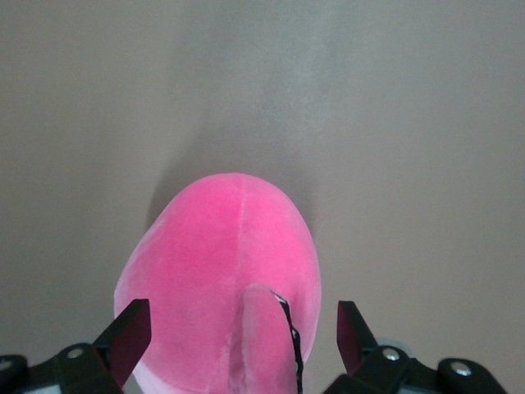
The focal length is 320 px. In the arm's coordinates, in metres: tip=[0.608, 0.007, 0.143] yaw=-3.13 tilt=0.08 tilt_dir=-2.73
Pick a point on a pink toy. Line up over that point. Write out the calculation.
Pink toy: at (221, 279)
Where the gripper would land: (245, 320)
Offset right in the picture: about -0.013 m
Offset up in the picture: about 0.017 m
Picture right, in the arm's axes = (cos(yaw), sin(yaw)) = (cos(-3.13), sin(-3.13)) = (-1.000, -0.012)
Picture up, in the arm's axes = (-sin(yaw), cos(yaw)) = (0.012, -1.000)
Move = offset right * picture right + offset up * picture up = -0.013 * (-1.000, -0.012) + 0.017 * (0.012, -1.000) = (0.013, -0.017) m
New position = tip + move = (0.608, 0.007) + (0.013, -0.017) = (0.621, -0.010) m
Length of the move = sqrt(0.013^2 + (-0.017)^2) = 0.021 m
Lined up to begin with (within 0.02 m)? 0.021 >= 0.02, so no
